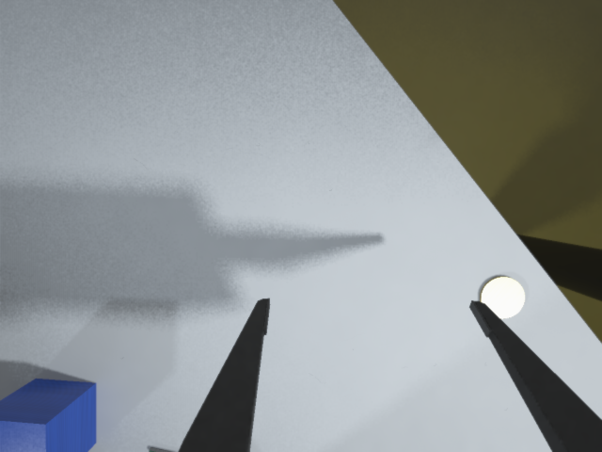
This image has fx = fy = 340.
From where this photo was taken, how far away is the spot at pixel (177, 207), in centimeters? 20.2 cm
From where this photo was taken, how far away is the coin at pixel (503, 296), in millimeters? 193 mm
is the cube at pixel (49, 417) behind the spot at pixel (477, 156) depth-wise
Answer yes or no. no
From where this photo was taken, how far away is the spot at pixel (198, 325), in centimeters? 20.7 cm
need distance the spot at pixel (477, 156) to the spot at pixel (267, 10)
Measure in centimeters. 107.8 cm
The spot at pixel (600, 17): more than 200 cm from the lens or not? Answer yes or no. no
